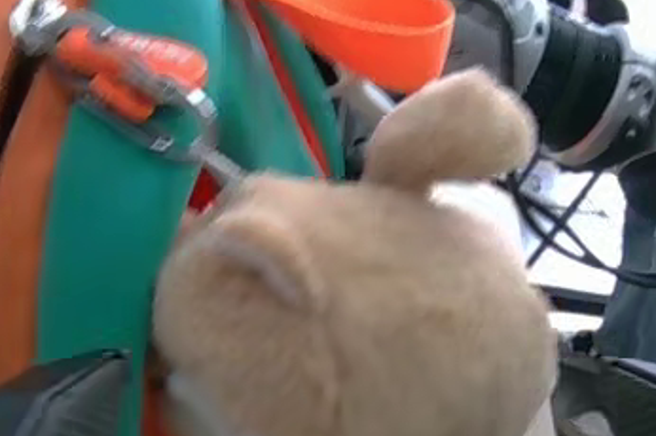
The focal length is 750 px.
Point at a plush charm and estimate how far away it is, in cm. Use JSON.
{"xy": [355, 338], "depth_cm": 11.6}
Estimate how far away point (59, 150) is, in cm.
11.8
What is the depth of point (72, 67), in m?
0.119
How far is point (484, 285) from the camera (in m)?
0.123
